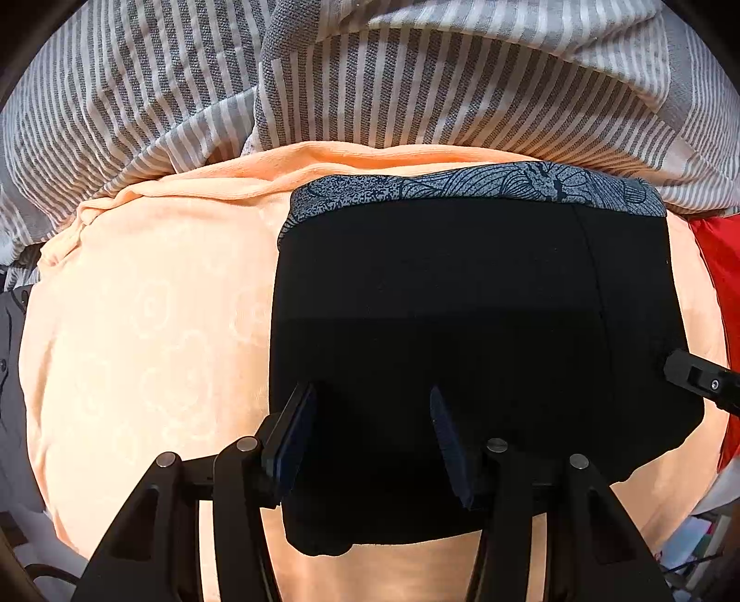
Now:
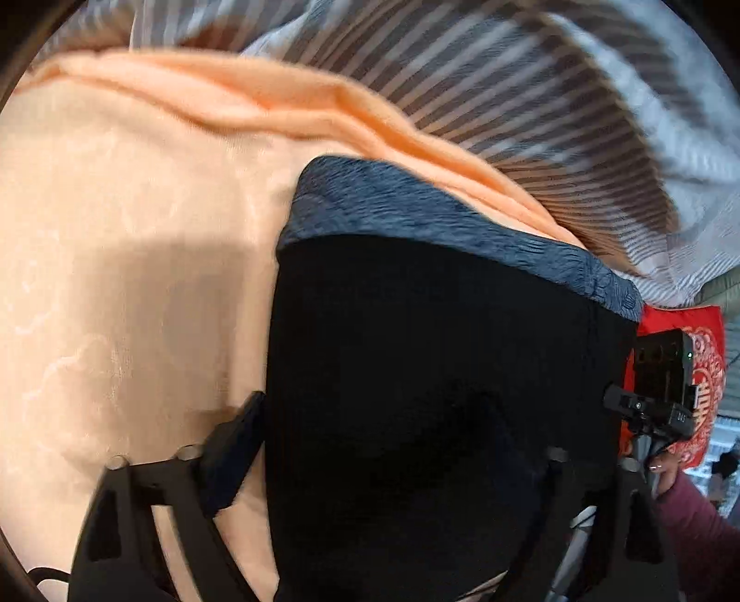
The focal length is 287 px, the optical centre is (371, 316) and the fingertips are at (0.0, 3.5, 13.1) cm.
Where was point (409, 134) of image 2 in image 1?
[370, 154]
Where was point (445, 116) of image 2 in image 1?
[386, 129]
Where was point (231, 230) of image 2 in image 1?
[270, 257]
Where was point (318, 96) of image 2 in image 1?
[297, 159]
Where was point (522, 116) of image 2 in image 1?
[429, 95]
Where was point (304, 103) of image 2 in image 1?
[291, 167]
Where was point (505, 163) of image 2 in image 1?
[456, 136]
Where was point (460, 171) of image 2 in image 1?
[425, 161]
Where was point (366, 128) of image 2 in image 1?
[339, 163]
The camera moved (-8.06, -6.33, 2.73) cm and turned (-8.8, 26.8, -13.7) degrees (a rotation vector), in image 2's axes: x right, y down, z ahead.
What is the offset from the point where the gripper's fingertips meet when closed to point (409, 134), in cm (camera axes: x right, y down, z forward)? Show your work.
Match in image 1: (370, 154)
Lens distortion: significant, but it mostly cancels in the depth
With the camera's turn undone = (370, 154) rotated by (8.8, -26.8, 13.7) degrees = (273, 58)
Shift in x = 273 - 409 = -136 px
Pixels from centre = 273 - 371 = -98 px
Depth = (focal length * move right - pixels from centre * move ahead) / shift = (287 * (-8.06) - (-98) * 2.73) / (-136) = (-2313.22 - (-267.54)) / (-136) = -2045.68 / (-136) = 15.0 cm
Right of the camera: about 2.3 cm
Down from the camera: about -11.2 cm
From the fingertips = (right, down, depth) - fingertips = (2.3, -11.2, 15.0) - (0.0, 3.5, 13.1) = (2.3, -14.7, 1.9) cm
Between the fingers? no
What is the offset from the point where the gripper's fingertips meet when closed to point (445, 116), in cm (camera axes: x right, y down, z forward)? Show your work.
Match in image 1: (386, 129)
Lens distortion: significant, but it mostly cancels in the depth
With the camera's turn undone = (386, 129) rotated by (8.8, -26.8, 13.7) degrees = (300, 39)
Shift in x = 300 - 445 = -145 px
Pixels from centre = 300 - 371 = -71 px
Depth = (focal length * move right - pixels from centre * move ahead) / shift = (287 * (-8.06) - (-71) * 2.73) / (-145) = (-2313.22 - (-193.83)) / (-145) = -2119.39 / (-145) = 14.6 cm
Right of the camera: about 4.7 cm
Down from the camera: about -12.8 cm
From the fingertips = (right, down, depth) - fingertips = (4.7, -12.8, 14.6) - (0.0, 3.5, 13.1) = (4.7, -16.3, 1.5) cm
Between the fingers? no
